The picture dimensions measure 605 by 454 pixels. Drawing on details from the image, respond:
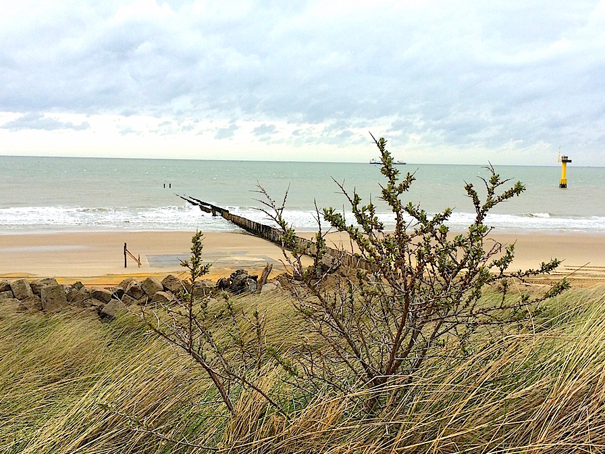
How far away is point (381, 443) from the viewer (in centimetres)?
261

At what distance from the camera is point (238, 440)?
2.71m

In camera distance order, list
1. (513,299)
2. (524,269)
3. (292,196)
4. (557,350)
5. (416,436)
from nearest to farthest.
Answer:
(416,436) < (557,350) < (513,299) < (524,269) < (292,196)

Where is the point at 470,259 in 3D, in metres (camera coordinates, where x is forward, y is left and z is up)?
(2.91, -0.82, -0.16)

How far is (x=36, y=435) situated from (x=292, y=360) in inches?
67.5

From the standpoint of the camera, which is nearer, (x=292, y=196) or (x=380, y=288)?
(x=380, y=288)

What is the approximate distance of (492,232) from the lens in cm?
2480

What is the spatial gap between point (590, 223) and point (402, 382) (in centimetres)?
3322

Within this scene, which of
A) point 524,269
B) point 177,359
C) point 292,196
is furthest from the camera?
point 292,196

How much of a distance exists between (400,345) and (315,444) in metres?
0.73

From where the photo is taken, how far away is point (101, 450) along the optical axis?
9.46 feet

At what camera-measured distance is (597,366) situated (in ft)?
9.41

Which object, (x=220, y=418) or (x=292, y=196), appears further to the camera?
(x=292, y=196)

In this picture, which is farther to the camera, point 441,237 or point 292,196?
point 292,196

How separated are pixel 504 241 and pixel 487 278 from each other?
1944 centimetres

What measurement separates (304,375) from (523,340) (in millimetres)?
1265

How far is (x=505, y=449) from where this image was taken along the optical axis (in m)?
2.51

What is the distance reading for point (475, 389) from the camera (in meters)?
2.78

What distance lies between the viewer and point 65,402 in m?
3.67

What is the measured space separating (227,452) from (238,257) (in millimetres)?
16323

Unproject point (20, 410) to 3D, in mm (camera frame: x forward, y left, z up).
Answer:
(3762, 1689, -1101)

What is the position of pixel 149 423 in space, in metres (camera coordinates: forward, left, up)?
(3.10, 0.76, -0.99)

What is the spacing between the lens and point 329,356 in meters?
3.31
